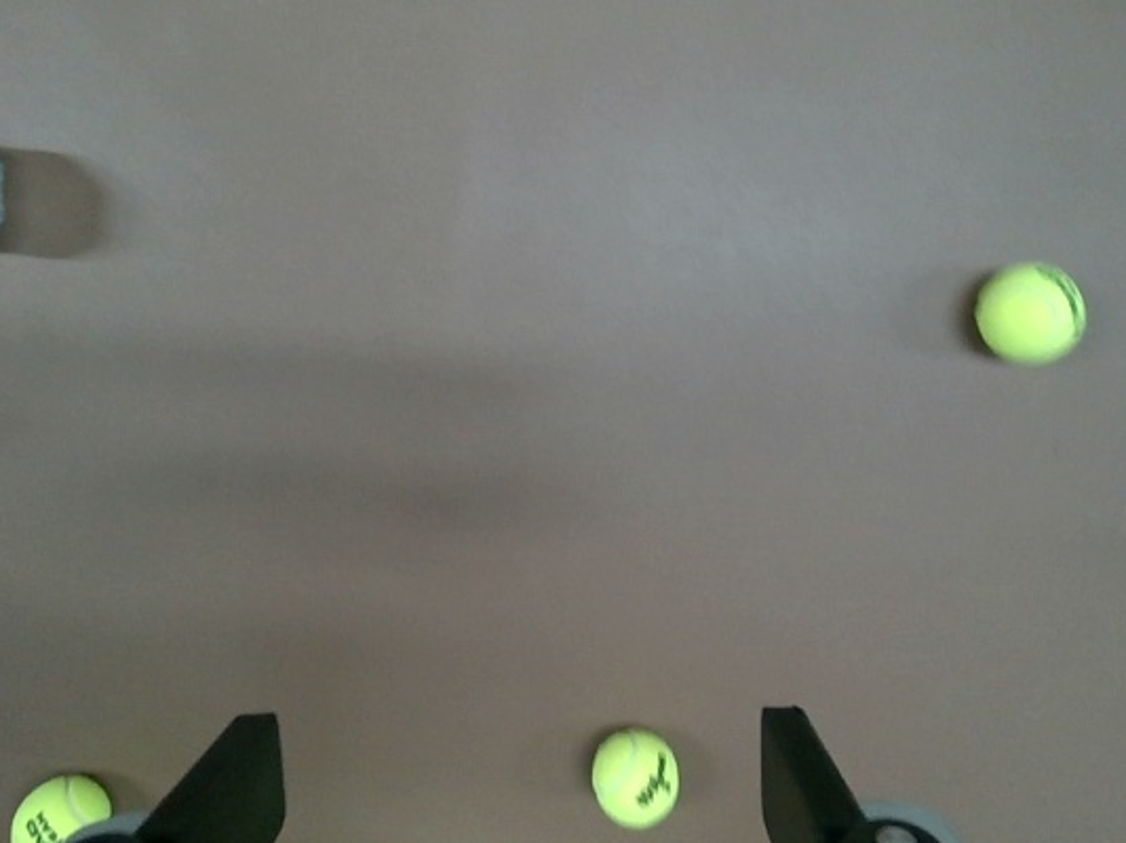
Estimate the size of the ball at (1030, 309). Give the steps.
True size: about 6.9 cm
Opposite edges: (1030, 264), (1030, 363)
Size in the image = 363 - 264 = 99 px
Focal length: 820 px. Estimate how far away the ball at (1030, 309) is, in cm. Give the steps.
Depth = focal length * true size / size in the image = 820 * 6.9 / 99 = 57.2 cm
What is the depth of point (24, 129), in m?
0.58
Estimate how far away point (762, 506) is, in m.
0.63
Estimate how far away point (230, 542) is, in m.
0.64
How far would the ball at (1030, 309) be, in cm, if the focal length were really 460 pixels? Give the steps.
Depth = focal length * true size / size in the image = 460 * 6.9 / 99 = 32.1 cm
